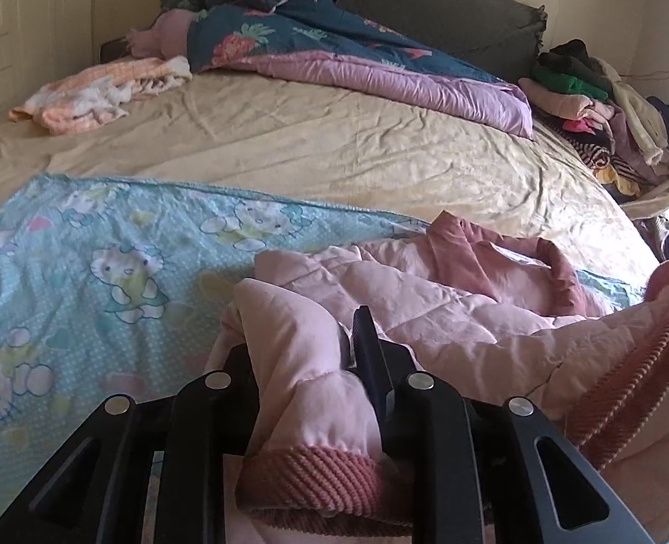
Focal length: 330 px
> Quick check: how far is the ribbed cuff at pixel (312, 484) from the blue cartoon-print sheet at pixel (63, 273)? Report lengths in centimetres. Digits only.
35.6
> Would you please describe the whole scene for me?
A pink quilted jacket lies on a blue cartoon-print sheet spread over a bed with a beige cover, and two black grippers are reaching in around one of its sleeves. Farther back there are a patterned dark blue and lilac blanket, a crumpled orange and white cloth, and a heap of clothes on the right.
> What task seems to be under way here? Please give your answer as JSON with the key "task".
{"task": "handling a pink quilted jacket on a bed, possibly to fold it"}
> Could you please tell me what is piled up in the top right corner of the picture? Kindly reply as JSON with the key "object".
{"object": "pile of clothes"}
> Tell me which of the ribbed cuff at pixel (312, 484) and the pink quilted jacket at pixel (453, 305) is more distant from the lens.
pink quilted jacket
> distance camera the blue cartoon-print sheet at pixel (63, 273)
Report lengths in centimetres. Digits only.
27.0
